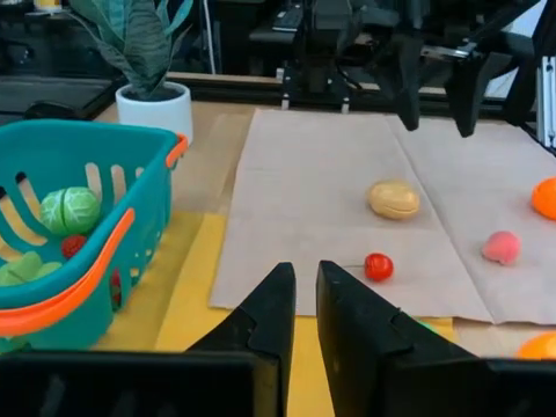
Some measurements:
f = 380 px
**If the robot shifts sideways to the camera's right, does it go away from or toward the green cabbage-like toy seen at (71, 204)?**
away from

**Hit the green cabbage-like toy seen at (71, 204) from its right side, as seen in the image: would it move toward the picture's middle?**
no

